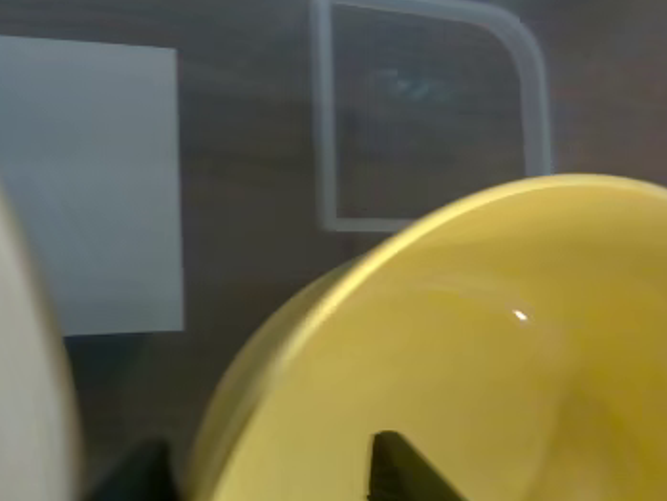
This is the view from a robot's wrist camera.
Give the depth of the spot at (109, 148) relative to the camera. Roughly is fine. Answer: 0.15 m
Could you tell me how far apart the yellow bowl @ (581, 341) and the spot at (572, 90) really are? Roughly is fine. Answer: 0.11 m
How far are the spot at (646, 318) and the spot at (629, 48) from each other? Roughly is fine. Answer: 0.14 m
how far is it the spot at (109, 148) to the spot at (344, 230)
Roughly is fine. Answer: 0.07 m
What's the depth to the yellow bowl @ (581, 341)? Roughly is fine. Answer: 0.13 m
